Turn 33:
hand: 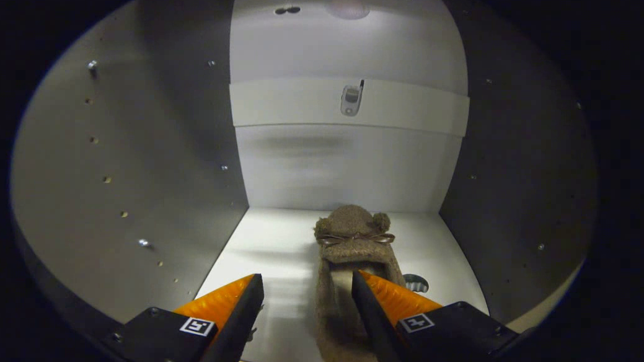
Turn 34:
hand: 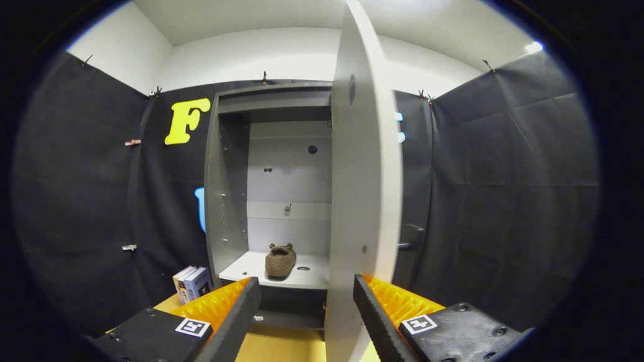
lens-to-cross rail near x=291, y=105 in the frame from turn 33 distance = 259 millimetres
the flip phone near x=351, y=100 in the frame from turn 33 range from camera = 252 millimetres
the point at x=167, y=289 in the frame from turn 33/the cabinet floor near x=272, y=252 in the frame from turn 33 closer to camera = The point at x=167, y=289 in the frame from turn 33
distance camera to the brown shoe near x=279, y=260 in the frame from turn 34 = 560 millimetres
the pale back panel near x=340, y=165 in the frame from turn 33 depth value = 301 millimetres
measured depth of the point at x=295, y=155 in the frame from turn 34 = 806 millimetres
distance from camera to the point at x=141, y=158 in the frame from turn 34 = 786 millimetres
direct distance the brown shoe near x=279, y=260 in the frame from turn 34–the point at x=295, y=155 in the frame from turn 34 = 472 millimetres
